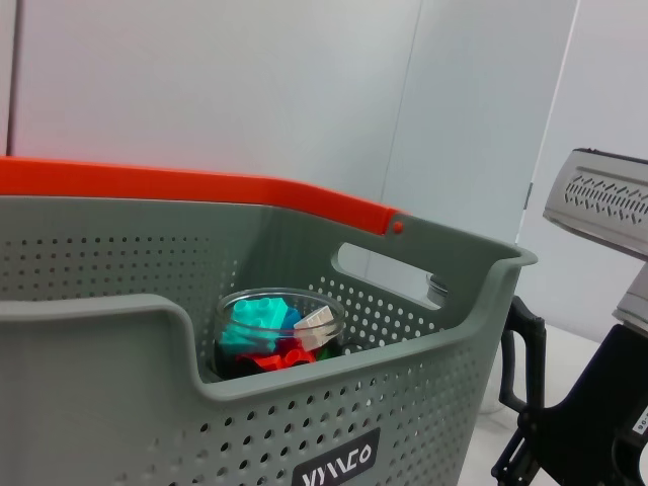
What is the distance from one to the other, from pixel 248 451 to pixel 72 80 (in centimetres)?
29.3

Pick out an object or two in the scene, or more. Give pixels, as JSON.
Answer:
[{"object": "clear glass teacup", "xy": [278, 329]}]

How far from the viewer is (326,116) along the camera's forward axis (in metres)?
0.594

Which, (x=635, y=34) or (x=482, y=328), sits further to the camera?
(x=635, y=34)

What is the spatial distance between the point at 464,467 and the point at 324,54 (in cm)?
37.8

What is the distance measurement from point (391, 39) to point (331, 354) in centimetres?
38.9

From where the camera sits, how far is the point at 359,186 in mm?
661

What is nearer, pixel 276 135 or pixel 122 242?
pixel 122 242

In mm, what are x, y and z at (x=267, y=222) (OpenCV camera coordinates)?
(-44, -22, 538)

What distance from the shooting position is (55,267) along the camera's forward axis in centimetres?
42.7

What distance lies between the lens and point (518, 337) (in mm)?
697

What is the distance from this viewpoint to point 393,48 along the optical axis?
63.3 centimetres

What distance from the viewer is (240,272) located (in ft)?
1.758

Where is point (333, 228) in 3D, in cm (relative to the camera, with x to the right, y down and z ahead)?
(1.3, -1.6, 52.0)

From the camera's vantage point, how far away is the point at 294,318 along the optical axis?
0.356 metres

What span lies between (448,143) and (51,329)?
0.650 m

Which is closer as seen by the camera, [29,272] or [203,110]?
[29,272]

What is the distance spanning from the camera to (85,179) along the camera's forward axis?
428 millimetres
